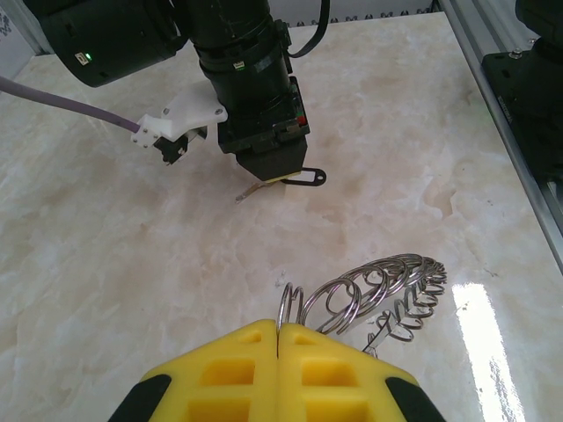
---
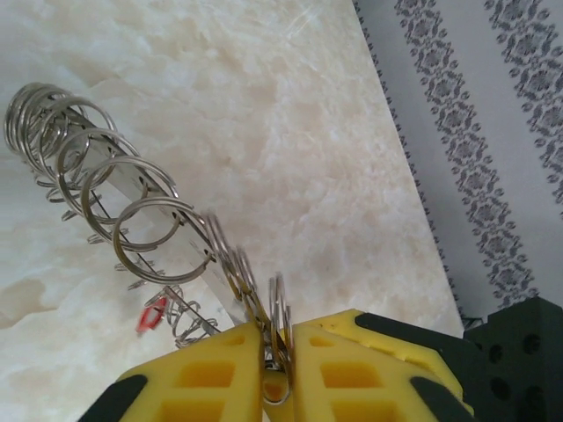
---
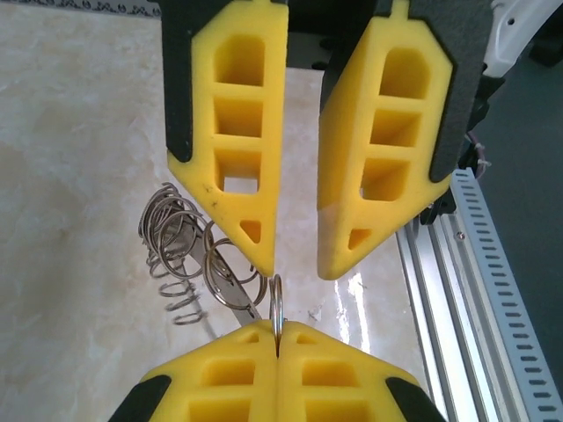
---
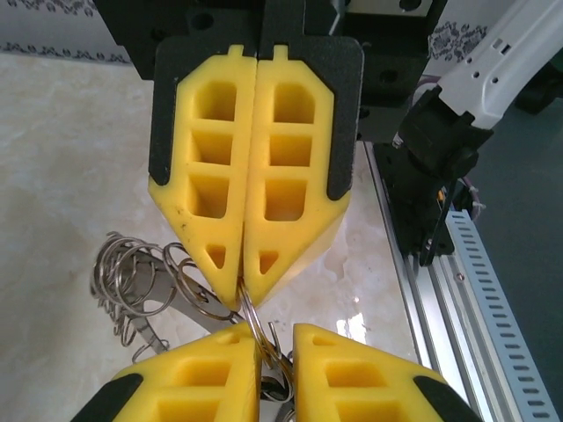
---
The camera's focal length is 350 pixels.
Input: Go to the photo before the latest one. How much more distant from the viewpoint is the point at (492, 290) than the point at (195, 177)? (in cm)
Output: Estimated 29.9 cm.
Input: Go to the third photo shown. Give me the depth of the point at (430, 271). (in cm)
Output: The depth is 38.1 cm.
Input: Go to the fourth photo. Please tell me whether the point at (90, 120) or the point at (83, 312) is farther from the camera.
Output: That would be the point at (90, 120).
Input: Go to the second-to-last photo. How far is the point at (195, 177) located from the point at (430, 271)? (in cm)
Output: Around 36.4 cm.
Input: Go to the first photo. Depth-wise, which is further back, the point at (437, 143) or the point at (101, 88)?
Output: The point at (101, 88), it's more distant.
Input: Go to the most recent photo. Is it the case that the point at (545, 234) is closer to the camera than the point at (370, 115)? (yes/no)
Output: no
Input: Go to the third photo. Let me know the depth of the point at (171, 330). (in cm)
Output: The point at (171, 330) sits about 31.7 cm away.
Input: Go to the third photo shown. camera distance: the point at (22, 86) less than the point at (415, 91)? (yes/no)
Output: no
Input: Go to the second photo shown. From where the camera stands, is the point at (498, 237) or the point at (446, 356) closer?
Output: The point at (446, 356) is closest.
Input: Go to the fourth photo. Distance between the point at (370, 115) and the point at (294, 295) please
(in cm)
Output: I'd say 27.6 cm.
